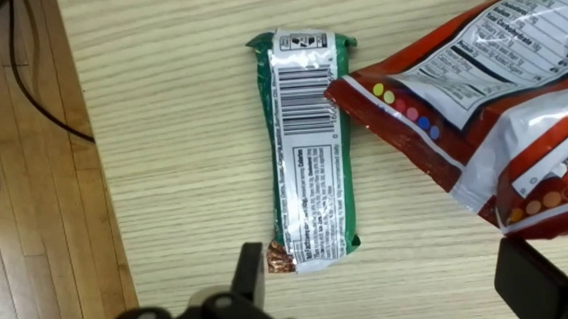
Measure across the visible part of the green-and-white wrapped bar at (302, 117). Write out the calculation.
Real size: about 12.6 cm
Edge pixels: (301, 30), (306, 271)
Apparent size = sqrt((306 - 301)^2 + (271 - 30)^2) = 241 px
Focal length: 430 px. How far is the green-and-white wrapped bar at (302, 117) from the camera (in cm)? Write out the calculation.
Distance from the camera = focal length * real size / apparent size = 430 * 12.6 / 241 = 22.5 cm
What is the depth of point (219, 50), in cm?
22.7
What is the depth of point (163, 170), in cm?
24.6
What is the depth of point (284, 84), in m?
0.21
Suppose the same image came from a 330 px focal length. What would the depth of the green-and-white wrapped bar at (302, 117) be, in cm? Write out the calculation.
Distance from the camera = focal length * real size / apparent size = 330 * 12.6 / 241 = 17.3 cm
